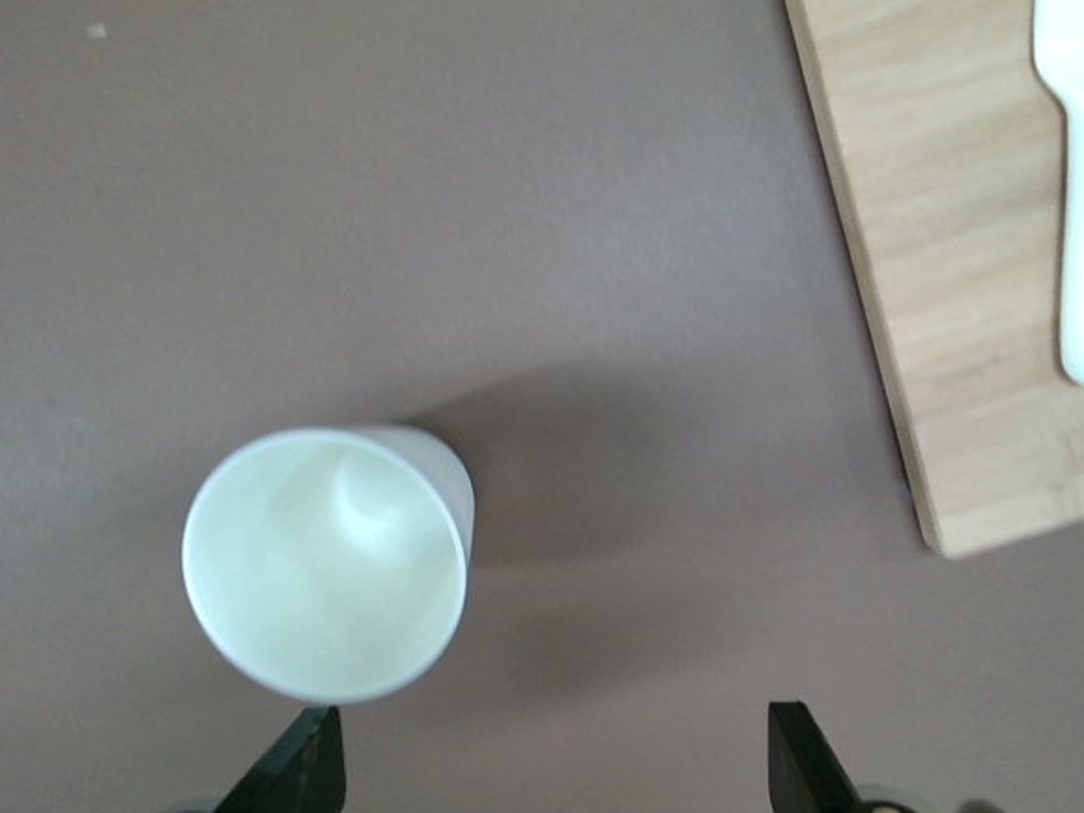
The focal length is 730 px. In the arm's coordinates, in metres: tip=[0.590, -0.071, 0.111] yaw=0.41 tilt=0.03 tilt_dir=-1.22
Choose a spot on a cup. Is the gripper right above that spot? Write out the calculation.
Cup: pixel (326, 537)
Going straight down, the gripper lands at: (571, 562)
Error right in the picture ≈ -0.089 m
Error up in the picture ≈ 0.015 m
Picture right, in the arm's axes = (cos(yaw), sin(yaw)) = (cos(0.41), sin(0.41)) = (0.917, 0.399)
Picture up, in the arm's axes = (-sin(yaw), cos(yaw)) = (-0.399, 0.917)
Move = error right · picture right + error up · picture up = -0.089 · (0.917, 0.399) + 0.015 · (-0.399, 0.917) = (-0.088, -0.022) m
New position = tip + move = (0.590, -0.071) + (-0.088, -0.022) = (0.502, -0.093) m
Distance to move = √((-0.088)² + (-0.022)²) = 0.091 m
Lined up (within 0.02 m)? 0.091 ≥ 0.02, so no
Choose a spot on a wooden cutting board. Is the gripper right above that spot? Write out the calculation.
Wooden cutting board: pixel (941, 126)
Going straight down, the gripper lands at: (571, 562)
Error right in the picture ≈ 0.126 m
Error up in the picture ≈ 0.154 m
Picture right, in the arm's axes = (cos(yaw), sin(yaw)) = (cos(0.41), sin(0.41)) = (0.917, 0.399)
Picture up, in the arm's axes = (-sin(yaw), cos(yaw)) = (-0.399, 0.917)
Move = error right · picture right + error up · picture up = 0.126 · (0.917, 0.399) + 0.154 · (-0.399, 0.917) = (0.054, 0.191) m
New position = tip + move = (0.590, -0.071) + (0.054, 0.191) = (0.644, 0.120) m
Distance to move = √(0.054² + 0.191²) = 0.198 m
Lined up (within 0.02 m)? 0.198 ≥ 0.02, so no
